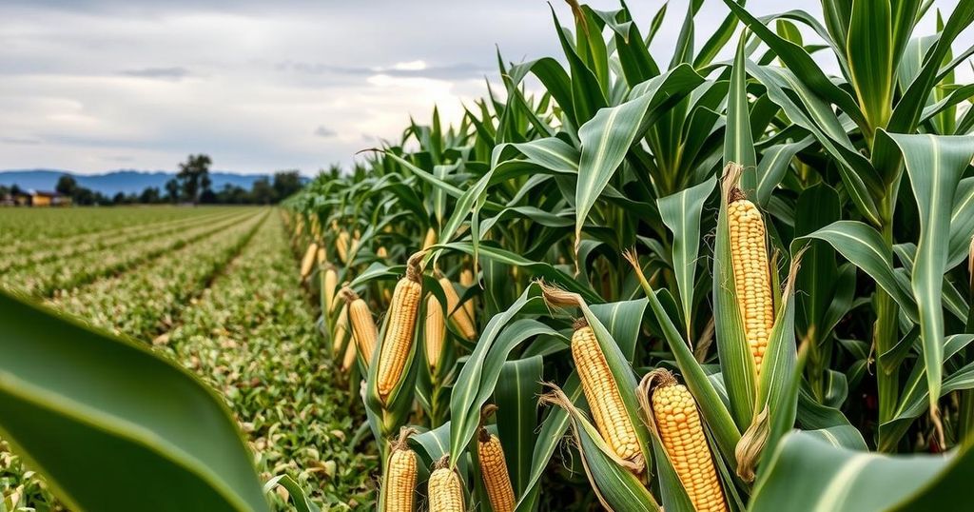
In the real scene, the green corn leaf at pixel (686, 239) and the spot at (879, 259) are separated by 219mm, point to point.
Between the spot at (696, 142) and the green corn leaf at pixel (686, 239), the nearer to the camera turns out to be the green corn leaf at pixel (686, 239).
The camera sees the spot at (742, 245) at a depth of 1033mm.
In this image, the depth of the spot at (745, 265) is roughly 1026mm.
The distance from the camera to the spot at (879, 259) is 1106mm.
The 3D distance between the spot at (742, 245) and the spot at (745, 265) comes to 22mm.
